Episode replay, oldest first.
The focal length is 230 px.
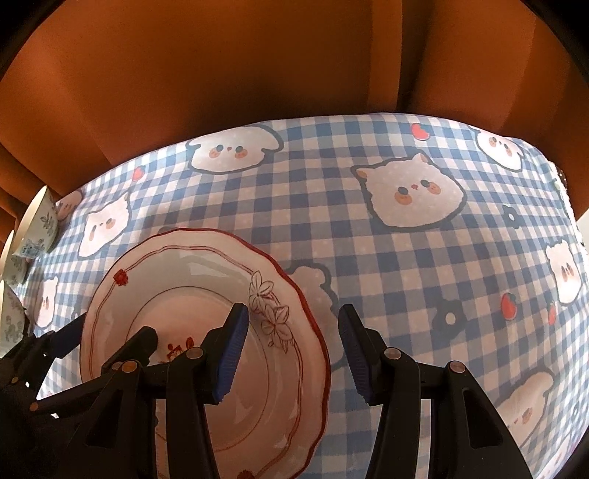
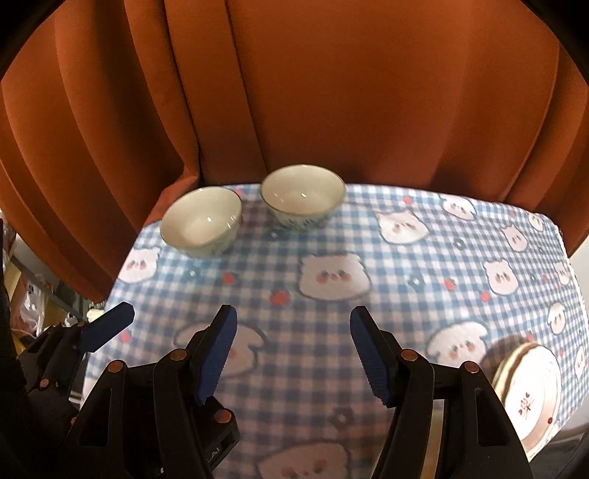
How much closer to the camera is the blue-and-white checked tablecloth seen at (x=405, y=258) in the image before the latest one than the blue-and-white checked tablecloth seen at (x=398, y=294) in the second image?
14.6 cm.

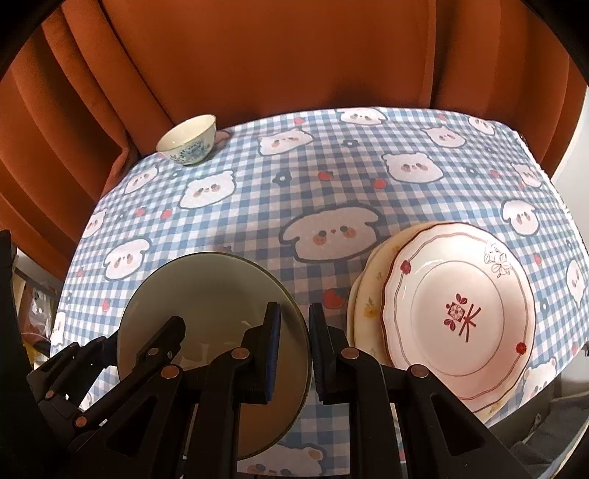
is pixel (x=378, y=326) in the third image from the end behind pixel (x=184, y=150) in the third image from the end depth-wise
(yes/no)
No.

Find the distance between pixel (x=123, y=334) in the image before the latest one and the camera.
About 26.1 cm.

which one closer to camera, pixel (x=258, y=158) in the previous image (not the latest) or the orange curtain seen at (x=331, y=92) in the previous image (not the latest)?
The orange curtain seen at (x=331, y=92) in the previous image (not the latest).

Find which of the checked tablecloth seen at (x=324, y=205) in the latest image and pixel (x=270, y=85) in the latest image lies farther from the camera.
Pixel (x=270, y=85) in the latest image.

